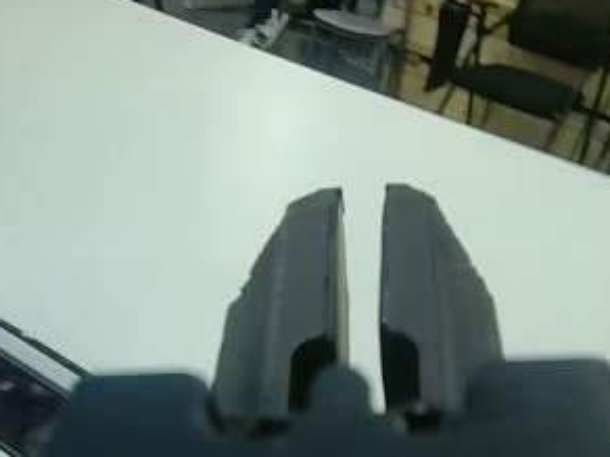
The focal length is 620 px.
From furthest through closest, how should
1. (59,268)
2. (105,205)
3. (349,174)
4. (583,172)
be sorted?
(583,172) → (349,174) → (105,205) → (59,268)

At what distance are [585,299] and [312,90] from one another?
1.314 ft

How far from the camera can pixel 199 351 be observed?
0.991ft

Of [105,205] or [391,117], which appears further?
[391,117]

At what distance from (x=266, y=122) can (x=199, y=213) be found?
0.631 feet

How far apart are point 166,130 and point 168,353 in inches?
10.73

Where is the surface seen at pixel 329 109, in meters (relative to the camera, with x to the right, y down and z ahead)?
(0.026, -0.125, 0.647)

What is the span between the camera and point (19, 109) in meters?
0.510

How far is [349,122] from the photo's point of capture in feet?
2.049

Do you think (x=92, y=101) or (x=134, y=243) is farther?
(x=92, y=101)

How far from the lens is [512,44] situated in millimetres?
2786

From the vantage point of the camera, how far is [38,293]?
0.320 m

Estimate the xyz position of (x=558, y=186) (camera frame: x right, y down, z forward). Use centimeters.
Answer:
(24.2, -4.0, 57.2)

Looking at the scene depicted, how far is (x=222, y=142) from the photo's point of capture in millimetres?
523

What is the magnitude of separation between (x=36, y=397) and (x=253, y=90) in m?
0.473

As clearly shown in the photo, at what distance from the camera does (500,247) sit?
0.445m

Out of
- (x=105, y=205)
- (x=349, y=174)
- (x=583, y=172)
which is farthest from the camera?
(x=583, y=172)

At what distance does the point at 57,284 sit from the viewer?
12.95 inches

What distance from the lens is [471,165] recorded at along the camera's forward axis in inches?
22.80

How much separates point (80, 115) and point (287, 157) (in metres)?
0.170

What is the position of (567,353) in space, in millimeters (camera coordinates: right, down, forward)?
(150, 72, 344)

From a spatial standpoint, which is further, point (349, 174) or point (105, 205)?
point (349, 174)

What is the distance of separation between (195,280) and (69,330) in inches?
2.83
